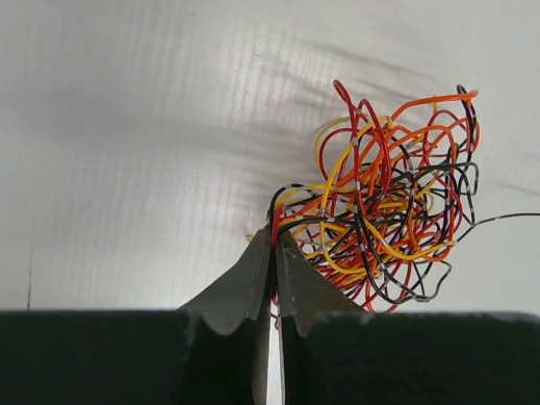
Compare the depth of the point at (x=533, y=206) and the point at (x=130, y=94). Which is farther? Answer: The point at (x=533, y=206).
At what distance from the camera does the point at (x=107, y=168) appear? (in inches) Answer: Roughly 8 in.
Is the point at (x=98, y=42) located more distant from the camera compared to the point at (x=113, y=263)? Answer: No.
